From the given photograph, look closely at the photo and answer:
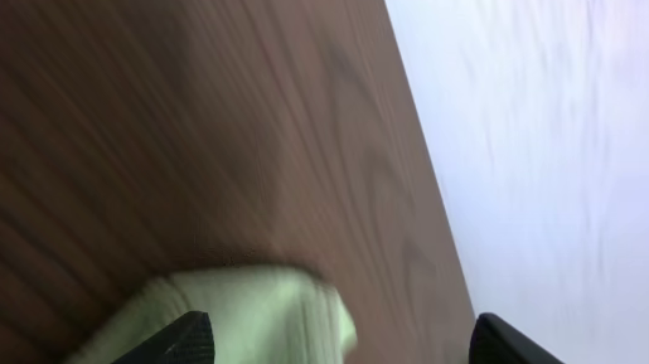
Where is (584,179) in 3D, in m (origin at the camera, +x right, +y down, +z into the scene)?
(0.259, -0.003, 0.397)

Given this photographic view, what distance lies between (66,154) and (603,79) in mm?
377

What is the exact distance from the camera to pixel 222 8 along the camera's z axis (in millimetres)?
189

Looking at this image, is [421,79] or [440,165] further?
[440,165]

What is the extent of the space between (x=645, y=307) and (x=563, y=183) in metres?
0.226

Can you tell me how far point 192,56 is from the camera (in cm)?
17.6

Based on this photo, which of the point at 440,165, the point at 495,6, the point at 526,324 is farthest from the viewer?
the point at 526,324

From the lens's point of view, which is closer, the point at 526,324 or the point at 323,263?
the point at 323,263

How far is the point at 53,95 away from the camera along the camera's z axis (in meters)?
0.132

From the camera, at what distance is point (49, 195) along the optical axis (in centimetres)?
13.2

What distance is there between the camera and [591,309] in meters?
0.521

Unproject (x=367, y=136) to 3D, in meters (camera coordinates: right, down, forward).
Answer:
(0.033, -0.034, 0.309)

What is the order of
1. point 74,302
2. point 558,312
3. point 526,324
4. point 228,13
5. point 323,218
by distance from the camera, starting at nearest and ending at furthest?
1. point 74,302
2. point 228,13
3. point 323,218
4. point 558,312
5. point 526,324

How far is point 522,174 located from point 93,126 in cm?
39.8

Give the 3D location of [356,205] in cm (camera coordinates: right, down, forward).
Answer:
(2.3, 1.7, 29.8)

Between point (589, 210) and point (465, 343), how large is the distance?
0.272 metres

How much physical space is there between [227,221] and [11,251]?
3.36 inches

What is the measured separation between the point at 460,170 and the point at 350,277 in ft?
0.698

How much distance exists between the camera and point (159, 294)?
0.166 m

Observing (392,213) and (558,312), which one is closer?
(392,213)

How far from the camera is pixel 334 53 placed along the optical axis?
269mm

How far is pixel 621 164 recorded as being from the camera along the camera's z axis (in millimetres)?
372

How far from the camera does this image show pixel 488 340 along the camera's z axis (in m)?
0.083
